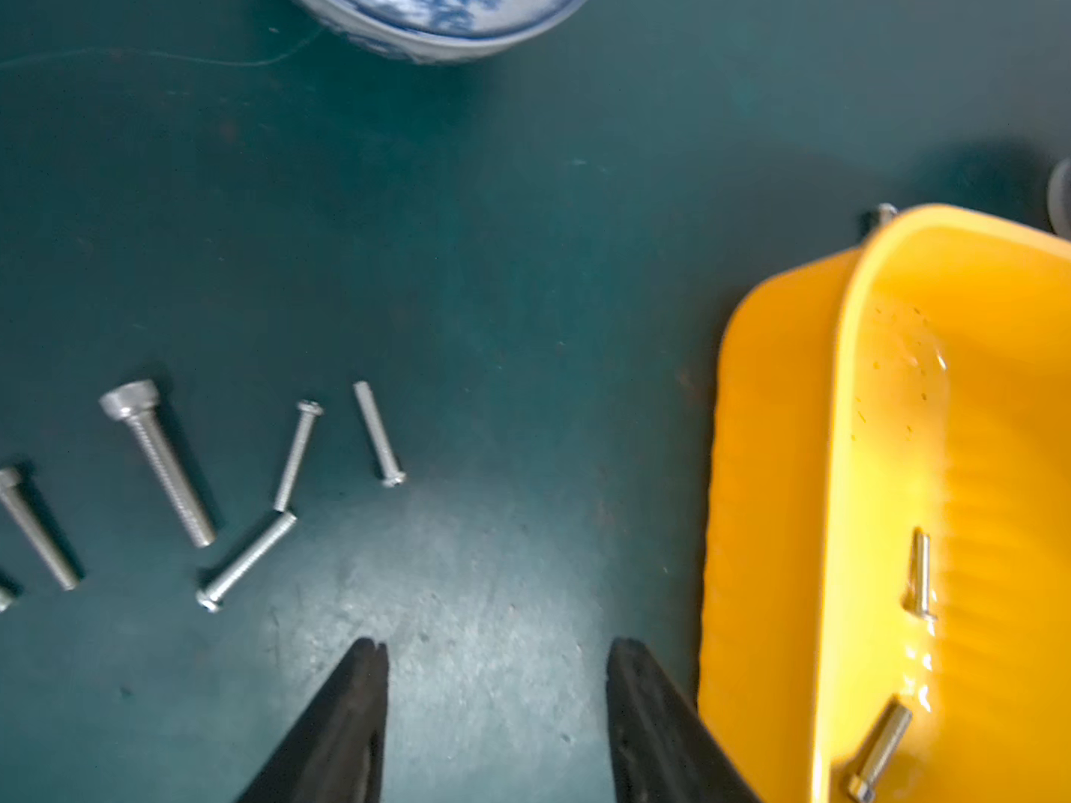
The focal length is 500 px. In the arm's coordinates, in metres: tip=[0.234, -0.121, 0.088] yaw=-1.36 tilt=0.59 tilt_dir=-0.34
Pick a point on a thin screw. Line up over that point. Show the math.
Thin screw: at (0, 485)
Going straight down, the gripper lands at: (424, 550)
Offset right in the image ≈ -0.113 m
Offset up in the image ≈ 0.027 m
Image right, in the arm's axes = (cos(yaw), sin(yaw)) = (cos(-1.36), sin(-1.36)) = (0.209, -0.978)
Image up, in the arm's axes = (-sin(yaw), cos(yaw)) = (0.978, 0.209)
Move = offset right × image right + offset up × image up = -0.113 × (0.209, -0.978) + 0.027 × (0.978, 0.209) = (0.003, 0.116) m
Target = tip + move = (0.234, -0.121) + (0.003, 0.116) = (0.237, -0.005) m
Length of the move = √(0.003² + 0.116²) = 0.116 m
Lined up already (within 0.02 m)? 0.116 ≥ 0.02, so no
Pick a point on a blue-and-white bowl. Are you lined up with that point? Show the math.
Blue-and-white bowl: at (414, 4)
Going straight down, the gripper lands at: (424, 550)
Offset right in the image ≈ -0.006 m
Offset up in the image ≈ 0.164 m
Image right, in the arm's axes = (cos(yaw), sin(yaw)) = (cos(-1.36), sin(-1.36)) = (0.209, -0.978)
Image up, in the arm's axes = (-sin(yaw), cos(yaw)) = (0.978, 0.209)
Move = offset right × image right + offset up × image up = -0.006 × (0.209, -0.978) + 0.164 × (0.978, 0.209) = (0.159, 0.040) m
Target = tip + move = (0.234, -0.121) + (0.159, 0.040) = (0.393, -0.081) m
Length of the move = √(0.159² + 0.040²) = 0.164 m
Lined up (within 0.02 m)? 0.164 ≥ 0.02, so no
